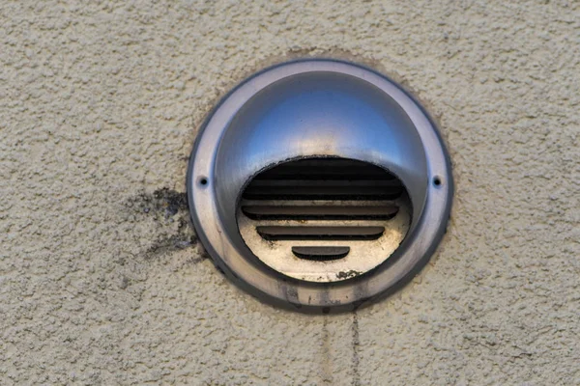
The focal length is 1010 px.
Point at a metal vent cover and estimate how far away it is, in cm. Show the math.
Location: (319, 184)
Endpoints: (188, 173), (450, 196)
Size in the image = sqrt((450 - 188)**2 + (196 - 173)**2) = 263 px
Physical size ~ 16.6 cm
Distance = focal length * physical size / size in the image = 1010 * 16.6 / 263 = 63.7 cm
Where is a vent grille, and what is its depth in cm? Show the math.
Location: (324, 216)
Endpoints: (239, 222), (407, 212)
Size in the image = sqrt((407 - 239)**2 + (222 - 212)**2) = 168 px
Physical size ~ 10.6 cm
Distance = focal length * physical size / size in the image = 1010 * 10.6 / 168 = 63.7 cm
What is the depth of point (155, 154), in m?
0.666
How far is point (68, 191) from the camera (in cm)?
66.1
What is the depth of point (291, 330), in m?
0.648
